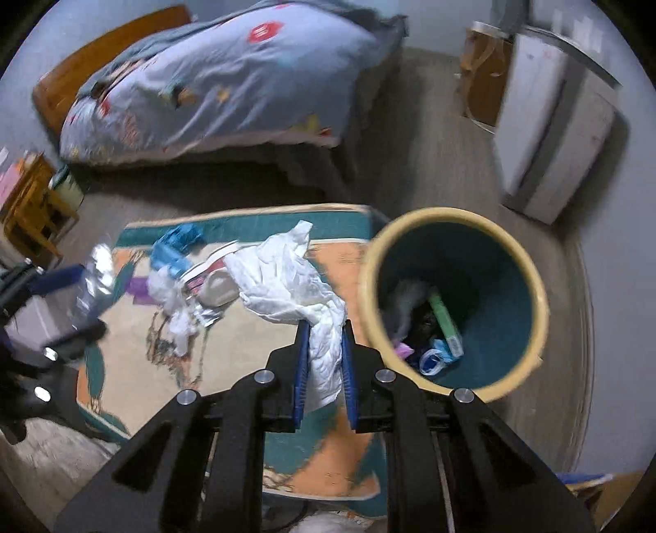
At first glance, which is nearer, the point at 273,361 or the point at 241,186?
the point at 273,361

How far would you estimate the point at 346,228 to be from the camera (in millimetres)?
358

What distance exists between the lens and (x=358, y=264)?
1.069 ft

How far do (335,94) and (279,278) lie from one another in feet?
1.179

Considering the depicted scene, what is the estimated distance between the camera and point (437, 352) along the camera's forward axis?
1.367 ft

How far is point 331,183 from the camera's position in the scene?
590 mm

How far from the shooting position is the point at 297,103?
0.356 meters

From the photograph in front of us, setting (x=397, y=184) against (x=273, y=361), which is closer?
(x=273, y=361)

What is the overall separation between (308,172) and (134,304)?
46.1cm

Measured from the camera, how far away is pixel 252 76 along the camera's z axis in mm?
361

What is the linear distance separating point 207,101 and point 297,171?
288 millimetres

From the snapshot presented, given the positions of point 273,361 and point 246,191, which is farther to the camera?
point 246,191

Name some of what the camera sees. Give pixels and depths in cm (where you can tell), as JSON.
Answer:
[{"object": "quilted rug", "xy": [135, 328], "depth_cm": 31.3}, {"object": "blue glove", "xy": [176, 246], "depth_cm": 35.6}, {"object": "pale blue patterned quilt", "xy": [230, 74], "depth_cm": 38.0}, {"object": "white cabinet", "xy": [554, 135]}, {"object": "round waste bin", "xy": [529, 263], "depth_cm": 27.1}]

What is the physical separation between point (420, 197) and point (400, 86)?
105.3 centimetres

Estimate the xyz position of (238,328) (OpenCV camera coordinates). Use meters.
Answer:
(-0.110, 0.077, 0.304)

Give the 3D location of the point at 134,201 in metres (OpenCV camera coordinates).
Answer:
(-0.851, -0.298, 0.863)

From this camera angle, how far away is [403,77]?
1.305 meters

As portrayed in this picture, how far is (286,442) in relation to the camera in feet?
0.744
